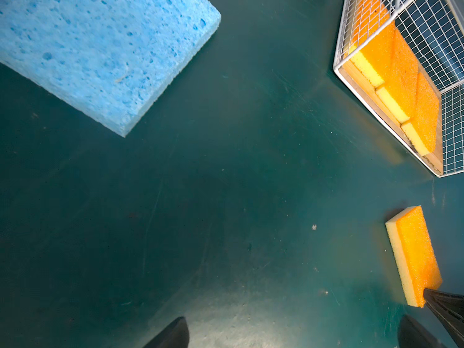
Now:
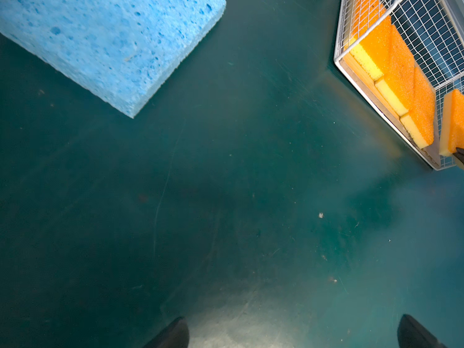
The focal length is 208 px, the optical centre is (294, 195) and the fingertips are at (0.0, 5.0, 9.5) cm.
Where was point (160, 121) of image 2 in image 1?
[152, 139]
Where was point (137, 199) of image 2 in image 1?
[128, 217]
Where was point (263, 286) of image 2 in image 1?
[252, 300]
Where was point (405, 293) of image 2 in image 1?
[399, 304]
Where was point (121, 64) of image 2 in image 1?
[112, 86]
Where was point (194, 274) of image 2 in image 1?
[182, 289]
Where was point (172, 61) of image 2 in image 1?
[164, 80]
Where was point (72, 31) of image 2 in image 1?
[64, 56]
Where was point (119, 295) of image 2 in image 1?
[108, 312]
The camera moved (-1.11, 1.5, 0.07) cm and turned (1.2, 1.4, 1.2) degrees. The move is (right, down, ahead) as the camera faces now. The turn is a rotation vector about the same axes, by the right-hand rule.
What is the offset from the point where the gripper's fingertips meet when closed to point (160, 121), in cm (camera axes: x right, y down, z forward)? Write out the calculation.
Match in image 1: (152, 139)
Lens distortion: small
Corrected for the turn = (152, 139) rotated by (-1.2, -1.4, -1.2) degrees = (144, 146)
Shift in y = 146 − 121 = 25 px
Pixels from centre = 146 − 195 = -49 px
Depth = (focal length × move down − pixels from centre × move ahead) ÷ shift = (208 × 1.5 − (-49) × 0.07) ÷ 25 = (312 − (-3.43)) ÷ 25 = 315.43 ÷ 25 = 12.6 cm
Right of the camera ≈ -8.1 cm
Down from the camera ≈ -4.2 cm
From the fingertips = (right, down, depth) − fingertips = (-8.1, -4.2, 12.6) − (0.0, 5.0, 9.5) = (-8.1, -9.2, 3.1) cm
Between the fingers? no
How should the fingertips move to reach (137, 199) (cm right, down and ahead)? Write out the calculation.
Match in image 1: (128, 217)
Lens distortion: small
Corrected for the turn = (128, 217) rotated by (-1.2, -1.4, -1.2) degrees = (120, 226)
Shift in y = 226 − 199 = 27 px
Pixels from centre = 226 − 195 = 31 px
Depth = (focal length × move down − pixels from centre × move ahead) ÷ shift = (208 × 1.5 − 31 × 0.07) ÷ 27 = (312 − 2.17) ÷ 27 = 309.83 ÷ 27 = 11.5 cm
Right of the camera = (x − centre x) × depth ÷ focal length = (137 − 294) × 11.5 ÷ 208 = -8.7 cm
Down from the camera = (y − centre y) × depth ÷ focal length = (199 − 195) × 11.5 ÷ 208 = 0.2 cm
From the fingertips = (right, down, depth) − fingertips = (-8.7, 0.2, 11.5) − (0.0, 5.0, 9.5) = (-8.7, -4.8, 2.0) cm
Between the fingers? no
